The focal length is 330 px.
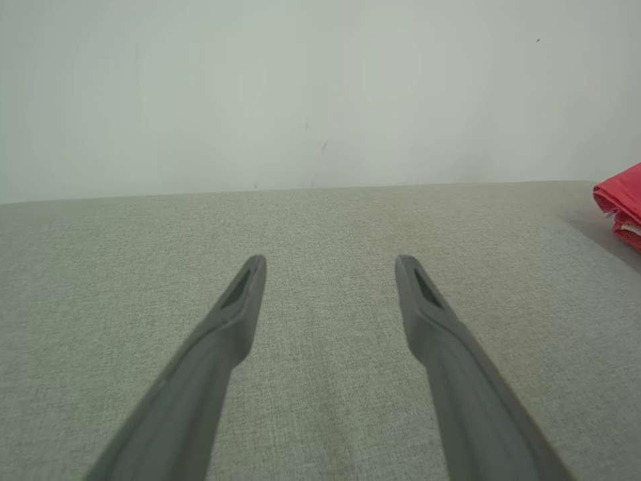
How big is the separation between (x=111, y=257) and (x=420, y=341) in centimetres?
26.2

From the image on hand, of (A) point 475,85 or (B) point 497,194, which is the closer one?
(B) point 497,194

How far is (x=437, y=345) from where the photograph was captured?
0.073 metres

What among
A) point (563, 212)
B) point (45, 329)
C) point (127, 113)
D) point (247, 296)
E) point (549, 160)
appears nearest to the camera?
point (247, 296)

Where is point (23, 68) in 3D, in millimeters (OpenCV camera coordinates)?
(-378, -219, 393)

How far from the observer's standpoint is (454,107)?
1.858 feet

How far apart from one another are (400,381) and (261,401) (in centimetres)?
7.8

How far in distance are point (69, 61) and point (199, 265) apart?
1.210 feet

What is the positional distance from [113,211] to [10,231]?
85 mm

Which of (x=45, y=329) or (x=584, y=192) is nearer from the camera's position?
(x=45, y=329)

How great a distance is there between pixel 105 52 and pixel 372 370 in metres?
0.493

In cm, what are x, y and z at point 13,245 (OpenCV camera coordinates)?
(-26.1, 0.4, 27.0)

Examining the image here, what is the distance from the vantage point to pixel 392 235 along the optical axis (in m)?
0.309

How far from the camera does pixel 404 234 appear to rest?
0.314 m

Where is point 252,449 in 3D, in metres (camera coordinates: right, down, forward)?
(-0.032, 0.099, 0.155)

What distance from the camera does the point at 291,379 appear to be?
0.600 feet

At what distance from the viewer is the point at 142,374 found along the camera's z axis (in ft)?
0.591

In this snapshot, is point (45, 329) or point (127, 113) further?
point (127, 113)

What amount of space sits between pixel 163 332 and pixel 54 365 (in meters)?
0.059

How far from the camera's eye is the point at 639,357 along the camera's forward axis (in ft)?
0.706

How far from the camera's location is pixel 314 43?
459mm

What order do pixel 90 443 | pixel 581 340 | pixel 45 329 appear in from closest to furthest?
pixel 90 443 → pixel 45 329 → pixel 581 340

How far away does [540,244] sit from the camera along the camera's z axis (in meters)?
0.317
